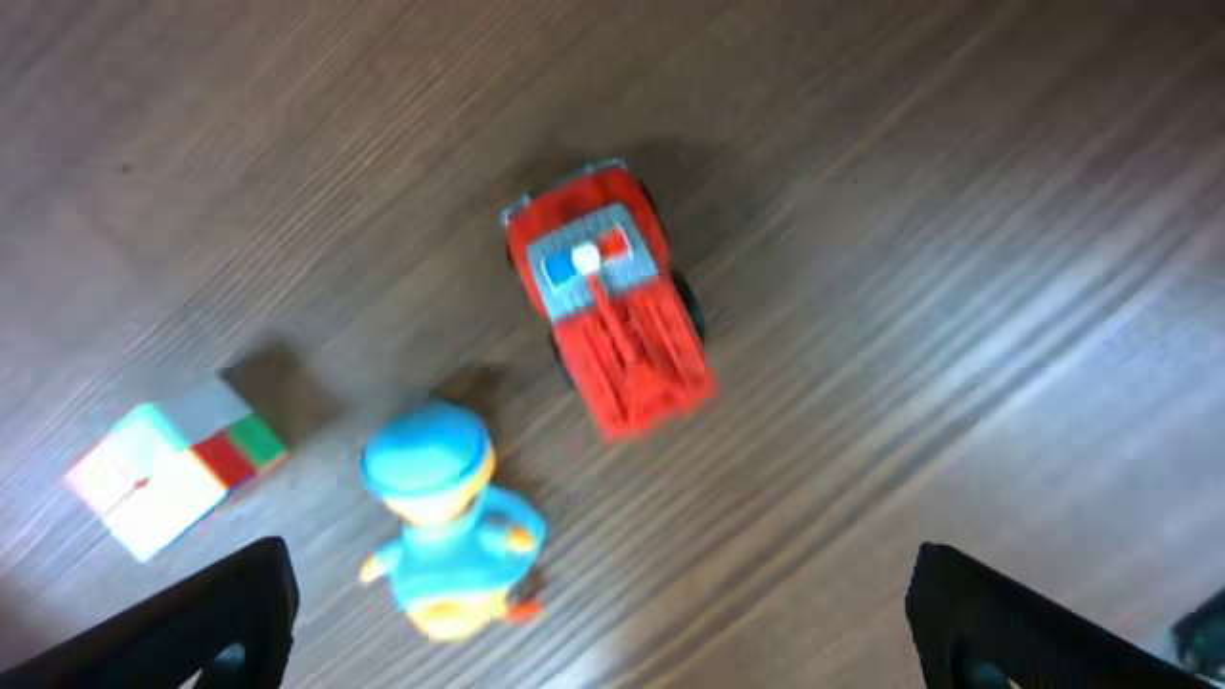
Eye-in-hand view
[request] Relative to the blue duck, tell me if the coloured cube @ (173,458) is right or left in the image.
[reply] left
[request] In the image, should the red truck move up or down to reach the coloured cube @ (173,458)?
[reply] down
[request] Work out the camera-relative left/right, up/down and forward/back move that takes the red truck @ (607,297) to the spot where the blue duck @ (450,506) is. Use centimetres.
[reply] 6.6 to the left; 8.4 down; 4.8 forward
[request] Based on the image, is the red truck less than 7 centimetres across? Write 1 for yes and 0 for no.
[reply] 1
